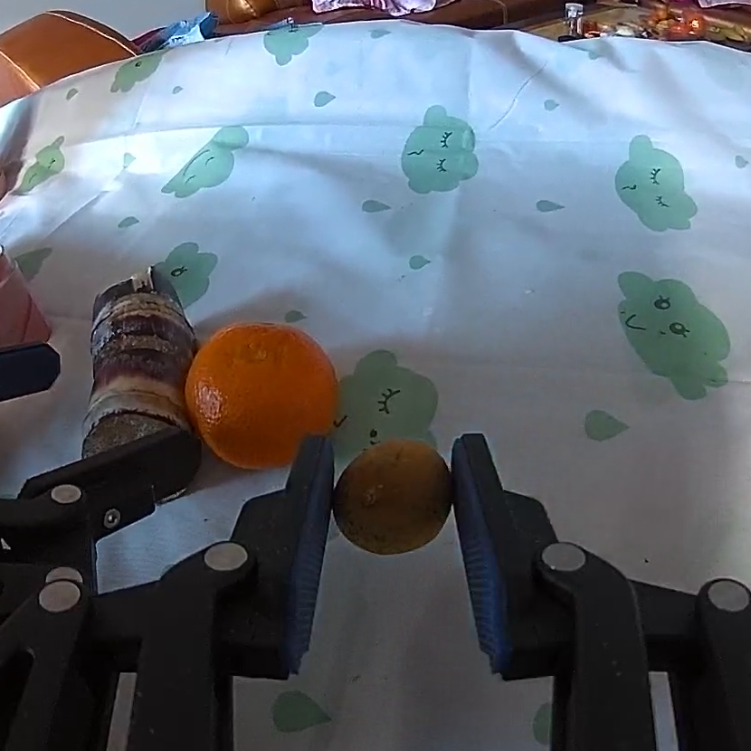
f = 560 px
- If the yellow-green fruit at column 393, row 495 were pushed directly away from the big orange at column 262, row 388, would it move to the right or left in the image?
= right
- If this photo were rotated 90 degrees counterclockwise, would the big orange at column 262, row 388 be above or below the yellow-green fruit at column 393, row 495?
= below
